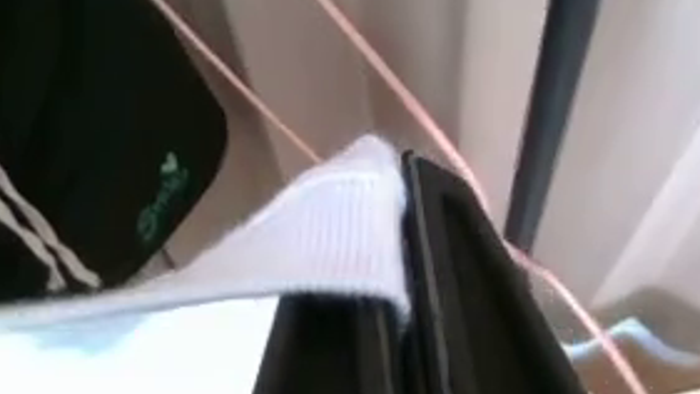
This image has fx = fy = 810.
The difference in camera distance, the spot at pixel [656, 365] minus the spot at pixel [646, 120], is five hundred sixteen millimetres.
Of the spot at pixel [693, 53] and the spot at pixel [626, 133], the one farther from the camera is the spot at pixel [626, 133].
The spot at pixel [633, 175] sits nine hundred nineteen millimetres from the camera.
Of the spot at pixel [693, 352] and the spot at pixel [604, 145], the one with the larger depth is the spot at pixel [693, 352].
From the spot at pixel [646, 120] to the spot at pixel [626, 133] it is twenty-nine millimetres.
